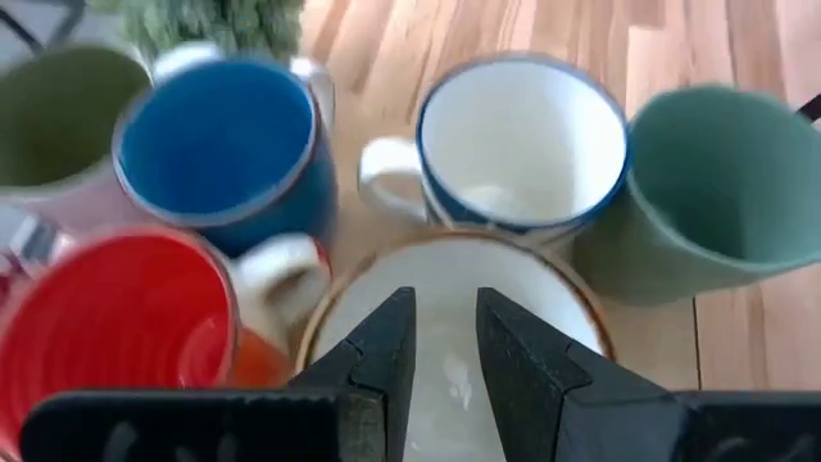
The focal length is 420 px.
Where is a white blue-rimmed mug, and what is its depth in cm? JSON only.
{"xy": [520, 153], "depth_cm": 18.2}
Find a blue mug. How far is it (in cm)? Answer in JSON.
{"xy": [223, 164], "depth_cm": 21.6}
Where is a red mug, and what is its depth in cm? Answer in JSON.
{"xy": [141, 313], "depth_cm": 18.7}
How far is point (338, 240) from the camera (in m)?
0.26
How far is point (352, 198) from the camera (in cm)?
27.5
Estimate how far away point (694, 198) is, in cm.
21.8
